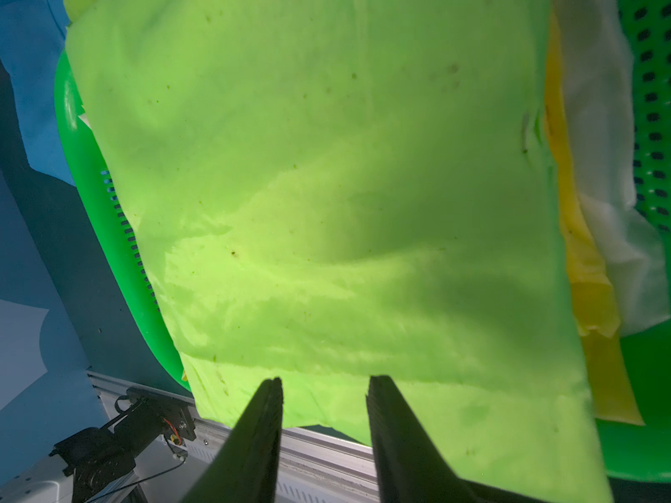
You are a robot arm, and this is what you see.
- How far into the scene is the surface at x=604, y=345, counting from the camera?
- Approx. 12.4 centimetres.
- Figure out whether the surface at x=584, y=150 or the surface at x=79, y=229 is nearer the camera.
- The surface at x=584, y=150.
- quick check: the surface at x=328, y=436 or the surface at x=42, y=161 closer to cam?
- The surface at x=328, y=436.
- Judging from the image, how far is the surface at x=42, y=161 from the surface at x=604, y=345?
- Approx. 65.5 centimetres.
